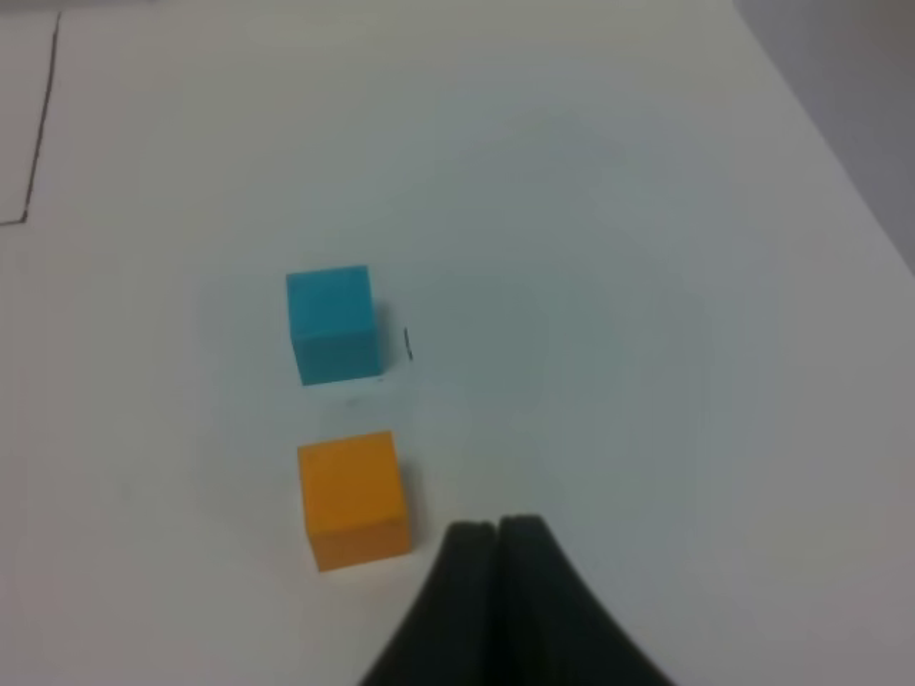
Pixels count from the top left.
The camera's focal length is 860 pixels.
Question: Which direction, left or right, aligns the end effector with the blue cube near (x=332, y=313)?
Answer: left

Question: Which way should I jog the tool to line it up with the orange cube near (x=358, y=522), left or right?
Answer: left

Question: gripper pushed 27in where it points... still short of the blue cube near (x=332, y=313)? Yes or no?
Answer: no

